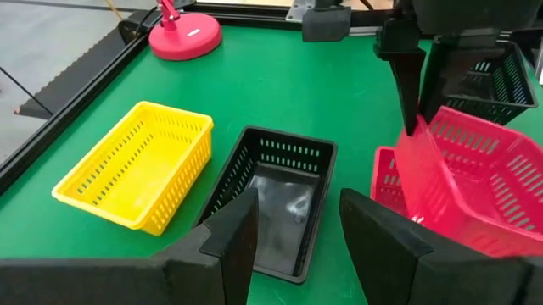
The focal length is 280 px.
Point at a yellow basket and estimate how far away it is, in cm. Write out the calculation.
Location: (129, 182)
Edges: (103, 217), (173, 108)
Span in the image = √((173 - 103)² + (217 - 108)²) = 130 px
Actual span ≈ 14.8 cm
Depth = focal length · actual span / span in the image = 280 · 14.8 / 130 = 31.9 cm
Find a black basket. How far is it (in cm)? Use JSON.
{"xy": [280, 162], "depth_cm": 34.7}
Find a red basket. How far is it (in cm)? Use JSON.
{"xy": [470, 163], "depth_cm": 26.2}
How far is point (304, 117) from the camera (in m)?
0.409
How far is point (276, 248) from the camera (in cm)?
28.7
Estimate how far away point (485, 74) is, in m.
0.432
